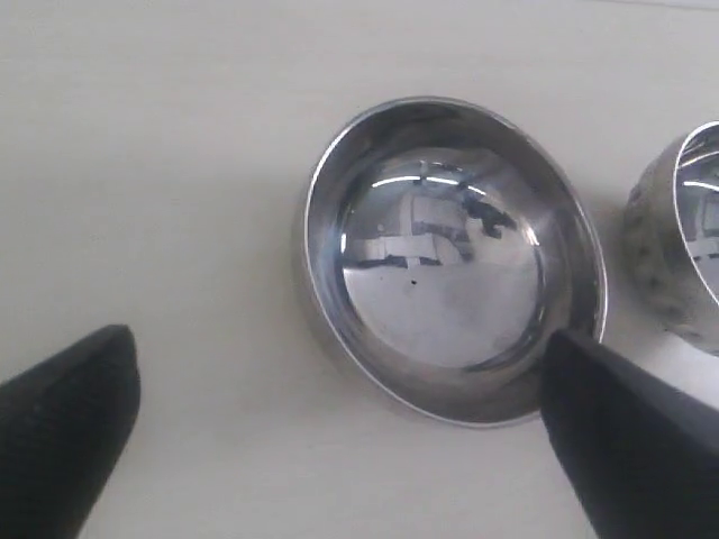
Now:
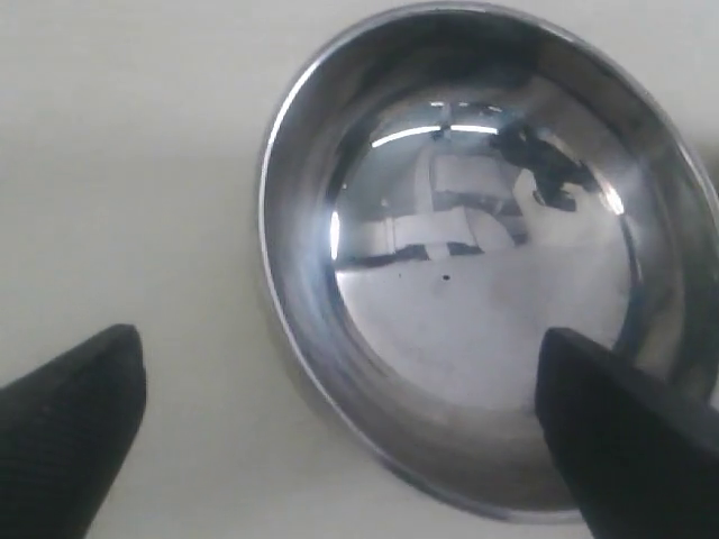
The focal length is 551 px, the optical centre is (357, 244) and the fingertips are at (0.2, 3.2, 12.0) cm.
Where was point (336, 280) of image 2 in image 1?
[343, 275]
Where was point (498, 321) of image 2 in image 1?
[449, 312]
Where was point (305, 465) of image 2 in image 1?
[314, 401]
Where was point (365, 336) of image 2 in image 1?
[360, 315]
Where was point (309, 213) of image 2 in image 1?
[328, 228]
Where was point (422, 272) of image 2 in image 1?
[398, 277]
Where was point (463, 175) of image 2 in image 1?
[432, 211]
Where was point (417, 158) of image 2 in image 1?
[402, 197]
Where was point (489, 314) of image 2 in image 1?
[444, 307]
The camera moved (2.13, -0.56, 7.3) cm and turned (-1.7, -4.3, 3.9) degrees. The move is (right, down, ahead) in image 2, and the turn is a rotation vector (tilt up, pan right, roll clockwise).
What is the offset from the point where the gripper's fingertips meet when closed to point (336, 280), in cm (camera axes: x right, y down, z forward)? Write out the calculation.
Same point in image 1: (343, 275)
Lens distortion: small
With the camera's turn undone = (343, 275) rotated by (1.7, 4.3, -3.9) degrees = (386, 258)
Disparity in x = 386 − 336 = 50 px
Pixels from centre = 386 − 357 = 29 px
Depth = (focal length × move right − pixels from centre × move ahead) ÷ disparity = (551 × 2.13 − 29 × 7.3) ÷ 50 = (1173.63 − 211.7) ÷ 50 = 961.93 ÷ 50 = 19.2 cm
Right of the camera = (x − centre x) × depth ÷ focal length = (336 − 357) × 19.2 ÷ 551 = -0.7 cm
Down from the camera = (y − centre y) × depth ÷ focal length = (280 − 244) × 19.2 ÷ 551 = 1.3 cm
From the fingertips = (right, down, depth) − fingertips = (-0.7, 1.3, 19.2) − (0.2, 3.2, 12.0) = (-0.9, -1.9, 7.2) cm
Is that point where the fingertips would close? no
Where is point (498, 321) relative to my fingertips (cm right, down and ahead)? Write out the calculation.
Same point in image 1: (449, 312)
Lens distortion: small
With the camera's turn undone = (449, 312) rotated by (1.7, 4.3, -3.9) degrees = (496, 289)
Disparity in y = 289 − 321 = -32 px
Pixels from centre = 289 − 244 = 45 px
Depth = (focal length × move down − pixels from centre × move ahead) ÷ disparity = (551 × (-0.56) − 45 × 7.3) ÷ (-32) = (-308.56 − 328.5) ÷ (-32) = -637.06 ÷ (-32) = 19.9 cm
Right of the camera = (x − centre x) × depth ÷ focal length = (498 − 357) × 19.9 ÷ 551 = 5.1 cm
Down from the camera = (y − centre y) × depth ÷ focal length = (321 − 244) × 19.9 ÷ 551 = 2.8 cm
From the fingertips = (right, down, depth) − fingertips = (5.1, 2.8, 19.9) − (0.2, 3.2, 12.0) = (4.9, -0.4, 7.9) cm
Is that point where the fingertips would close? no
